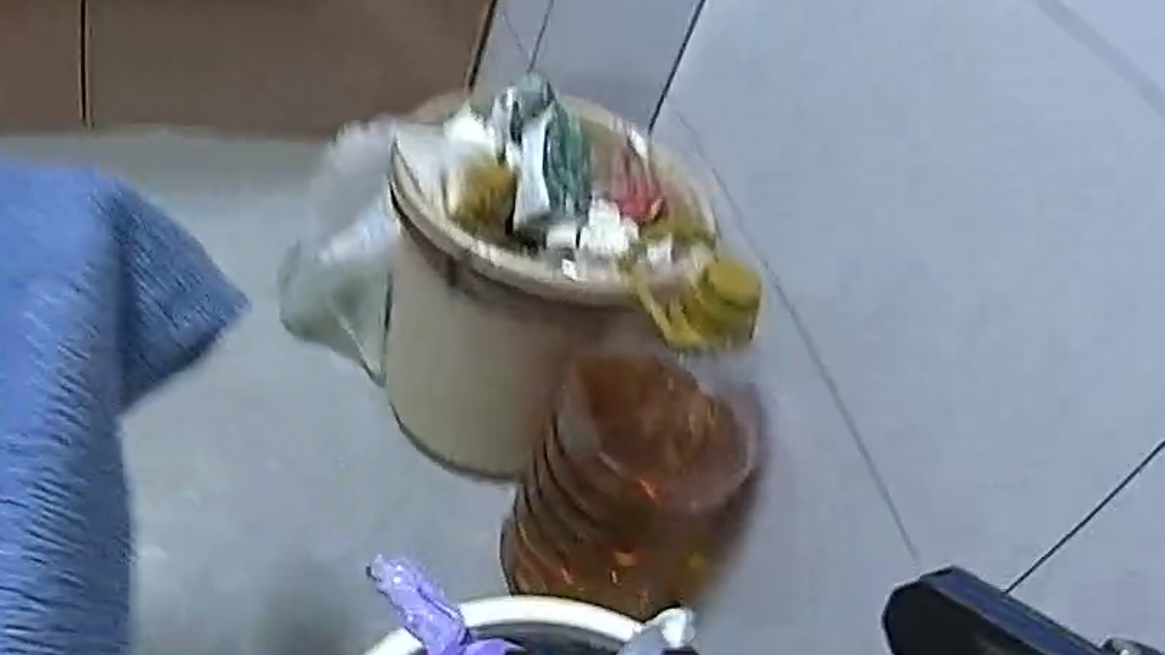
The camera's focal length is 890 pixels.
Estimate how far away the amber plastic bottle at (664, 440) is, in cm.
66.1
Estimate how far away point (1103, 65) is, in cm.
36.5
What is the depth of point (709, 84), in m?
0.745
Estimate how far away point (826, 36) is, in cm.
58.5
